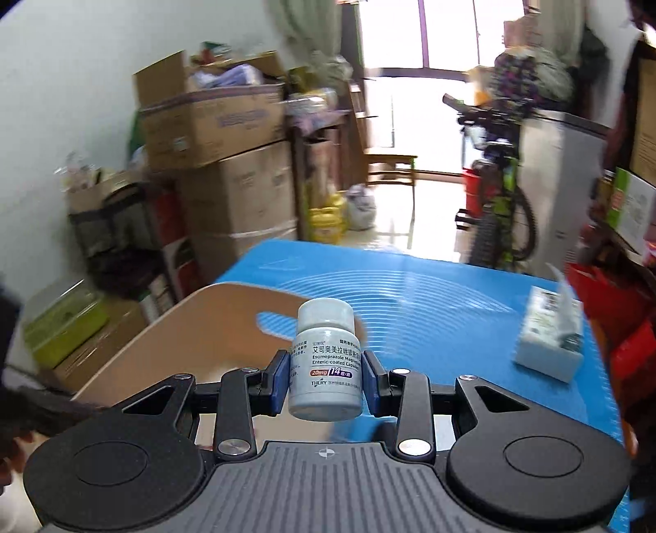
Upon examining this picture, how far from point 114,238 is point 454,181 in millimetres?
2872

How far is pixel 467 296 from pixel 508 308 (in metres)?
0.074

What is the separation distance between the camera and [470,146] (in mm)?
2549

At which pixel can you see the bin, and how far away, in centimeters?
[197,324], 32.6 centimeters

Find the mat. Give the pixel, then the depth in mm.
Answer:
[451,312], 444 mm

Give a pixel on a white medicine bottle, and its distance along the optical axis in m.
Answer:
(326, 361), 0.117 m

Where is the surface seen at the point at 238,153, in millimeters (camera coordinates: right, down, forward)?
(-288, -442, 910)

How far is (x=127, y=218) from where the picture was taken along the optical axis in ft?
3.337

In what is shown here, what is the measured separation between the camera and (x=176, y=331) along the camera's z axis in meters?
0.300

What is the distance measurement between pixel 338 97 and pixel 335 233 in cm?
85.8

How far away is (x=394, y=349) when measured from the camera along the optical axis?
391 mm

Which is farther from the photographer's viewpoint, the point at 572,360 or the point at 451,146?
the point at 451,146

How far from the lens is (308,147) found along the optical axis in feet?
4.536

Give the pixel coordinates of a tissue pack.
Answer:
(552, 336)

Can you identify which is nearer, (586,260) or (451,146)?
(586,260)

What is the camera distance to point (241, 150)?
0.915 meters

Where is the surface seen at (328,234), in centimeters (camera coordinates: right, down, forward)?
(1.1, -27.7, 155.2)

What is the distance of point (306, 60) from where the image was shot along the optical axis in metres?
1.509

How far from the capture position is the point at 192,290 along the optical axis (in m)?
1.202

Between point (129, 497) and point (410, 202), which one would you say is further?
point (410, 202)

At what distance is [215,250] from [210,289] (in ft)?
2.610
